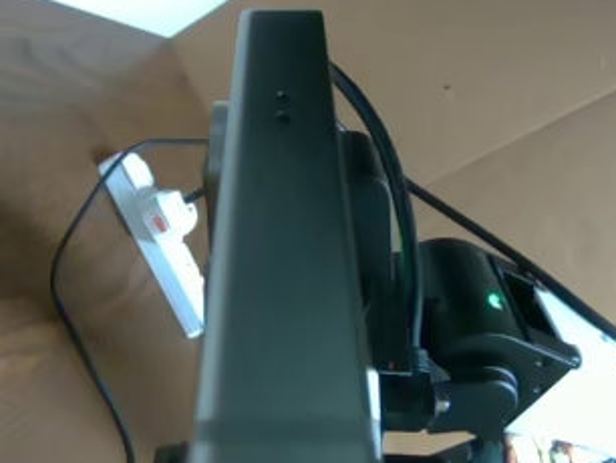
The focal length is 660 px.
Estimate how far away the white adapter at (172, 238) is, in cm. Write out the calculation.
Real size: about 5.7 cm
Endpoints: (144, 254), (192, 228)
Size in pixels = sqrt((192 - 144)^2 + (254 - 228)^2) = 55 px
Distance = focal length * real size / size in pixels = 660 * 5.7 / 55 = 68.4 cm
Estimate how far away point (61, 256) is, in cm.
55.2
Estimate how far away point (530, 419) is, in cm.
28.8
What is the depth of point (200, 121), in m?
1.057
